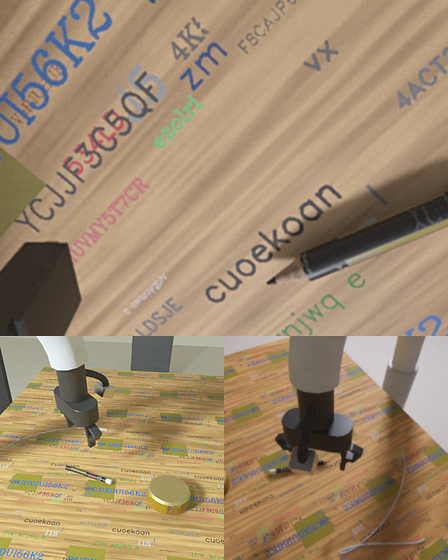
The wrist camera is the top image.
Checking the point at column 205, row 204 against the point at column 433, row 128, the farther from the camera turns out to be the point at column 205, row 204.
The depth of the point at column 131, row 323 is twenty-one centimetres.
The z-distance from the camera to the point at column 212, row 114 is seventeen centimetres.
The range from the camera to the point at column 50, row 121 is eighteen centimetres.
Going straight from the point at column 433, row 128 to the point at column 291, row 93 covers five centimetres.
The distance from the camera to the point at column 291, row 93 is sixteen centimetres.
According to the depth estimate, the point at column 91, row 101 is seventeen centimetres from the camera.
